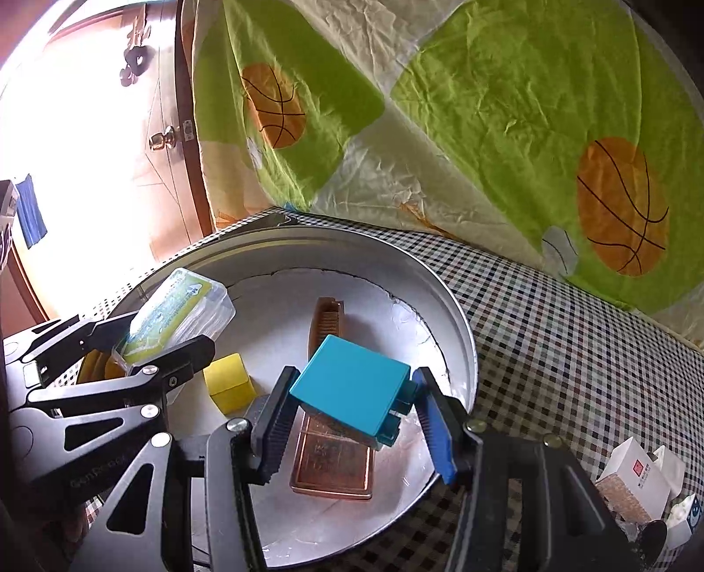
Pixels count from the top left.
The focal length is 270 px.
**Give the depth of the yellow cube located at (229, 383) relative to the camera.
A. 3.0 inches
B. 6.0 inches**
B

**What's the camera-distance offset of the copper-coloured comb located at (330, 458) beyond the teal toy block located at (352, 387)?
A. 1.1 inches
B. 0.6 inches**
A

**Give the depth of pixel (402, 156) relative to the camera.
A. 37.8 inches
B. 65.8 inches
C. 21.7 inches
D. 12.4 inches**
D

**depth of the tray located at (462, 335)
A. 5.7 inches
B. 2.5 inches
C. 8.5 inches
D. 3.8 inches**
A

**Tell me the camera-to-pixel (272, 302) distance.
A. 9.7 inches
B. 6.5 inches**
A

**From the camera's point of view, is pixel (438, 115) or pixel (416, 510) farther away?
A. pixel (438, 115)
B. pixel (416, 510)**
A

